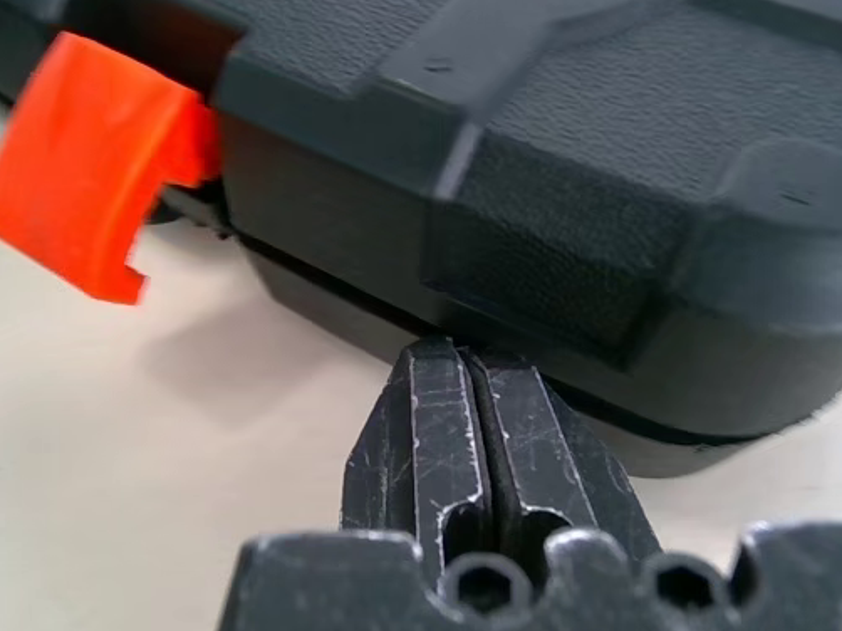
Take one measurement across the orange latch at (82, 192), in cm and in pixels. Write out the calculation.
Real size ≈ 3.6 cm
Edge pixels: (40, 261), (158, 72)
Size in the image = √((158 - 40)² + (261 - 72)²) = 223 px
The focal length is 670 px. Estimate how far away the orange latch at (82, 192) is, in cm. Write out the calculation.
Distance from the camera = focal length · real size / size in the image = 670 · 3.6 / 223 = 10.8 cm
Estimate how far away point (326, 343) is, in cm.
14.0
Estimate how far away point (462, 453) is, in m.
0.067
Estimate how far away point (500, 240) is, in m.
0.082
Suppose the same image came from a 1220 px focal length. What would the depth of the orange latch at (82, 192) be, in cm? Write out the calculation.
Distance from the camera = focal length · real size / size in the image = 1220 · 3.6 / 223 = 19.7 cm
